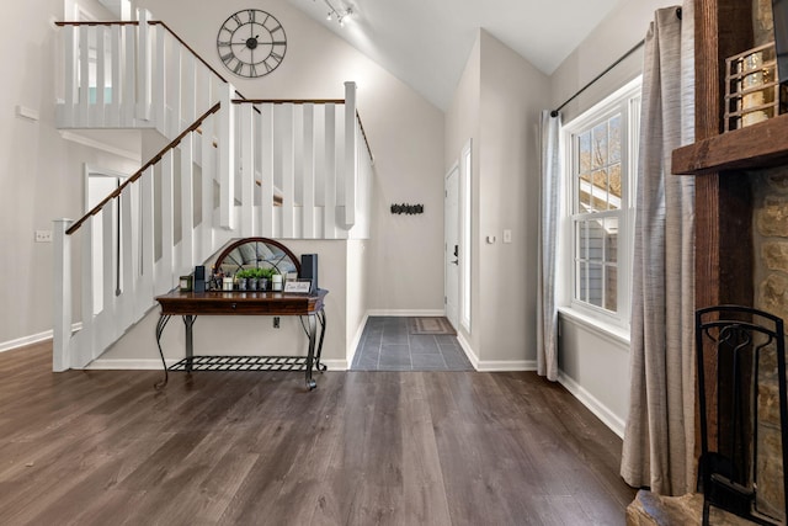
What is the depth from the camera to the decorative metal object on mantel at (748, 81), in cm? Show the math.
Edges: (752, 49), (752, 124)
Real span across the view ≈ 24.3 cm
Span in the image = 124 − 49 = 75 px
Focal length ≈ 450 px
Depth = focal length × real span / span in the image = 450 × 24.3 / 75 = 145.8 cm
